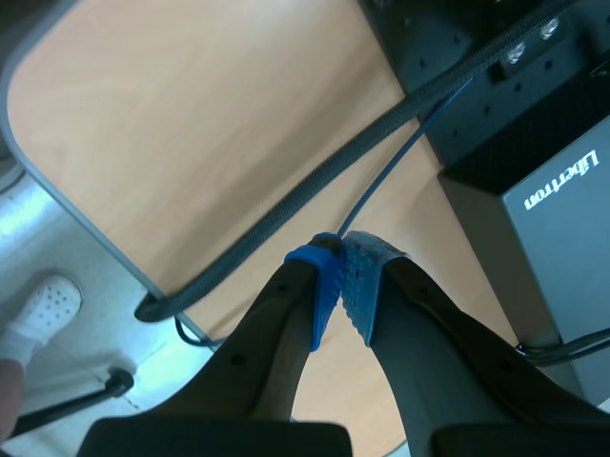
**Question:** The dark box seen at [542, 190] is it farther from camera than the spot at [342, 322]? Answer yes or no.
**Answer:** no

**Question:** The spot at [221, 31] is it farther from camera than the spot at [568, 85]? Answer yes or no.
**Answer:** no

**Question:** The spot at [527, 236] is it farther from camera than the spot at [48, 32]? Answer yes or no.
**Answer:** yes

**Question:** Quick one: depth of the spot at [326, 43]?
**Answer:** around 257 millimetres

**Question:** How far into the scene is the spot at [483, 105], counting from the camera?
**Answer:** around 287 millimetres

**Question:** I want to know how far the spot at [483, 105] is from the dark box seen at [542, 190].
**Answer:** around 86 millimetres

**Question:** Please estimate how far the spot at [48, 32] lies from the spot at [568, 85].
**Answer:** around 364 millimetres

